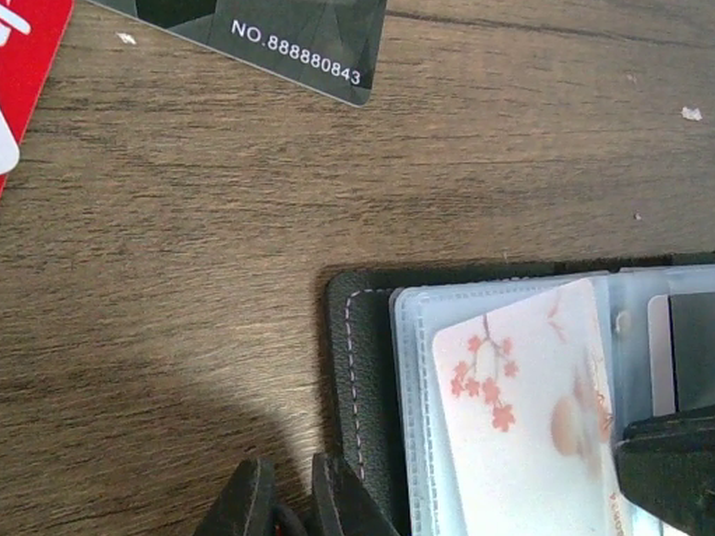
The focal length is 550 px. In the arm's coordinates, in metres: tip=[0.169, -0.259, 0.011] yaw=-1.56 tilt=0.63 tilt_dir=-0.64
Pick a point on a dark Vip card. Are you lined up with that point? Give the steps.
Dark Vip card: at (298, 14)
Going straight down, the gripper lands at: (282, 484)
Offset right in the image ~ 0.003 m
Offset up in the image ~ 0.088 m
Image right, in the arm's axes = (cos(yaw), sin(yaw)) = (cos(-1.56), sin(-1.56)) = (0.011, -1.000)
Image up, in the arm's axes = (-sin(yaw), cos(yaw)) = (1.000, 0.011)
Move = offset right * image right + offset up * image up = 0.003 * (0.011, -1.000) + 0.088 * (1.000, 0.011) = (0.088, -0.002) m
Goal = tip + move = (0.169, -0.259) + (0.088, -0.002) = (0.257, -0.261) m
Distance to move = sqrt(0.088**2 + (-0.002)**2) = 0.088 m
Lined up (within 0.02 m)? 0.088 >= 0.02, so no
